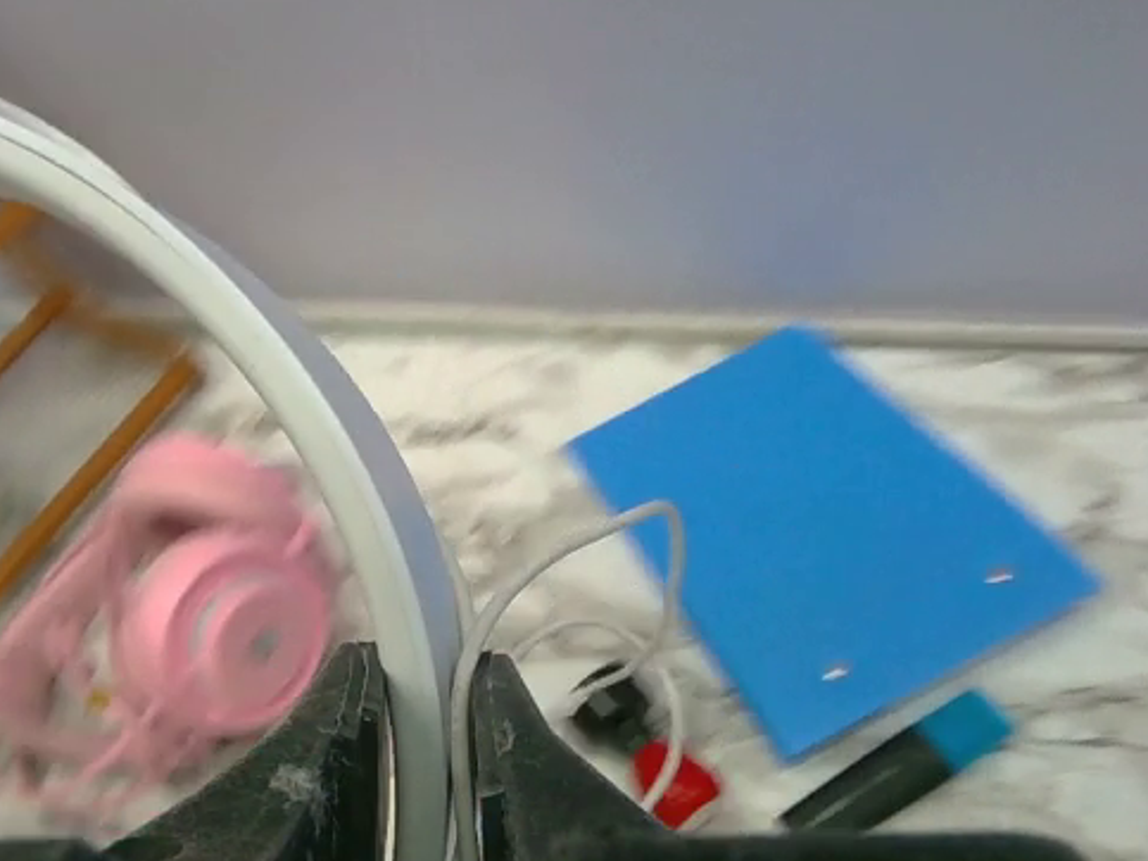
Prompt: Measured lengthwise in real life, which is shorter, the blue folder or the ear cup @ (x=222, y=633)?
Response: ear cup

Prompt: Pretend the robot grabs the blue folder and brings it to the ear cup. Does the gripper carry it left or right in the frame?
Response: left

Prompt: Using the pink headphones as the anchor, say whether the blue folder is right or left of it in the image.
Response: right

